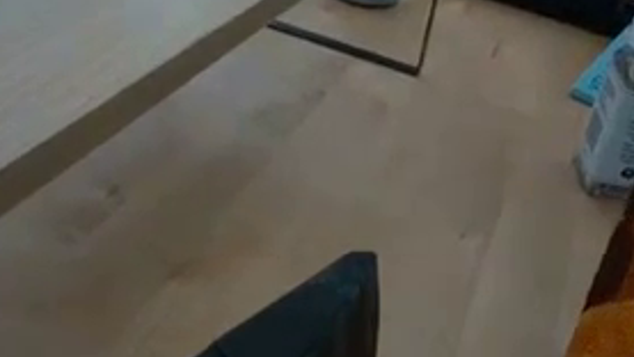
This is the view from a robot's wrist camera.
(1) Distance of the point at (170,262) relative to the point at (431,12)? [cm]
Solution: 34.9 centimeters
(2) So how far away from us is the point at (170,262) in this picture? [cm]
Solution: 35.2 centimeters
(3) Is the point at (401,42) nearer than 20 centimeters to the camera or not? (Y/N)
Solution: N
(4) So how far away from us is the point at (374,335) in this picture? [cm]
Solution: 10.2 centimeters
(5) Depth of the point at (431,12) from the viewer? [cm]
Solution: 61.0 centimeters
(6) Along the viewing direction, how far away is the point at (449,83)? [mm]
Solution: 528 millimeters
